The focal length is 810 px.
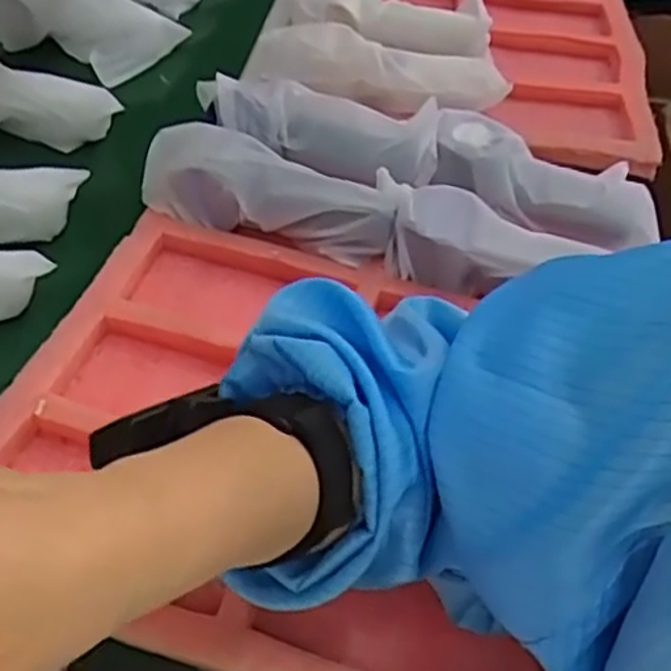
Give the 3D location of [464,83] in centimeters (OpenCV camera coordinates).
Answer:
(10.4, -20.4, 65.4)

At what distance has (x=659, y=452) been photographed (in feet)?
0.808

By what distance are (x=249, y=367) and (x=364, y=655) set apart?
14.7 centimetres

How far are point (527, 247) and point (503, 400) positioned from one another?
22.9 cm

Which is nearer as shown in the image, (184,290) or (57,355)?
(57,355)

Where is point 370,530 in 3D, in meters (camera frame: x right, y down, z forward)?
(0.014, 0.079, 0.330)

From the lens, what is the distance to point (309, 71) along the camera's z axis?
656 mm

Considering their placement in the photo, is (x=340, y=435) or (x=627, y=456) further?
(x=340, y=435)

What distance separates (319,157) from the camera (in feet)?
1.834

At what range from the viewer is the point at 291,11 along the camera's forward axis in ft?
2.296

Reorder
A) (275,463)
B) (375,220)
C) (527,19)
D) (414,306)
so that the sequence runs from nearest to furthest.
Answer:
(275,463) → (414,306) → (375,220) → (527,19)

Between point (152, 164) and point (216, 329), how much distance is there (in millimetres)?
138

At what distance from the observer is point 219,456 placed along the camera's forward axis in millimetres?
311

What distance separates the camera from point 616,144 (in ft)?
2.236

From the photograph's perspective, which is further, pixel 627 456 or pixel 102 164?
pixel 102 164

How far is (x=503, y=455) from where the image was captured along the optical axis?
0.301 meters

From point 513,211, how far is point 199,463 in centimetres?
34.4

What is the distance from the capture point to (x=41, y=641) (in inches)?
8.79

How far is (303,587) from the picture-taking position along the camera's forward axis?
349 millimetres

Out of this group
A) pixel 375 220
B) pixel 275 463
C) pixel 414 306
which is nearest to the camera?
pixel 275 463

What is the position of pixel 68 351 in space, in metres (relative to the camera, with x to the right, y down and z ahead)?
(-0.155, 0.010, 0.471)

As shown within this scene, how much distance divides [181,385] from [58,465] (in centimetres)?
8.3

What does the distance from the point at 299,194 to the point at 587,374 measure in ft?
0.918
